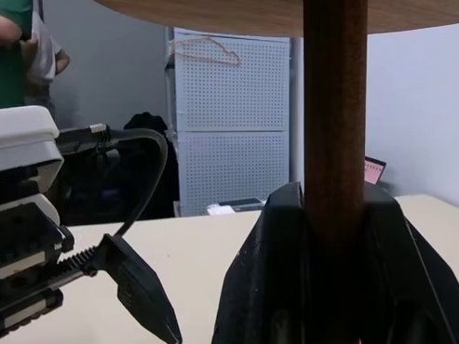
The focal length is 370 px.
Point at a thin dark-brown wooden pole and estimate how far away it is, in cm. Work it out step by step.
Location: (334, 14)
Endpoints: (305, 185), (363, 185)
Span in the image = 363 - 305 = 58 px
Actual span ≈ 1.1 cm
Distance from the camera = focal length × actual span / span in the image = 370 × 1.1 / 58 = 7.0 cm
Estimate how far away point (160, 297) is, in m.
0.17
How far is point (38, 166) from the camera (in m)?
0.14
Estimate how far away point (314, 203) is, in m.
0.07
